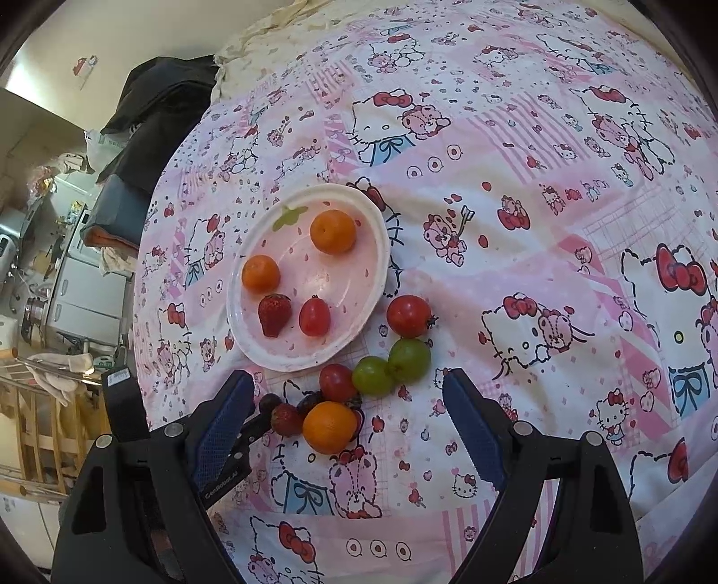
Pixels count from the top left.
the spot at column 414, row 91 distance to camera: 261 millimeters
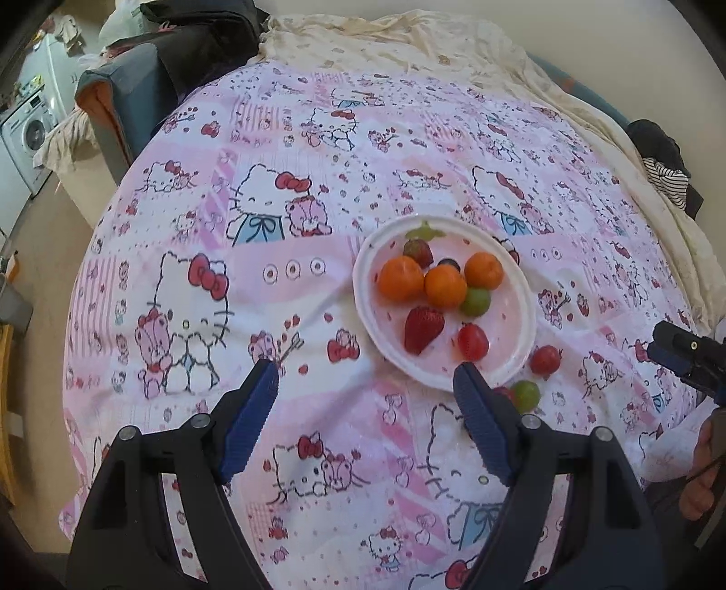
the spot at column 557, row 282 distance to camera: 296 millimeters
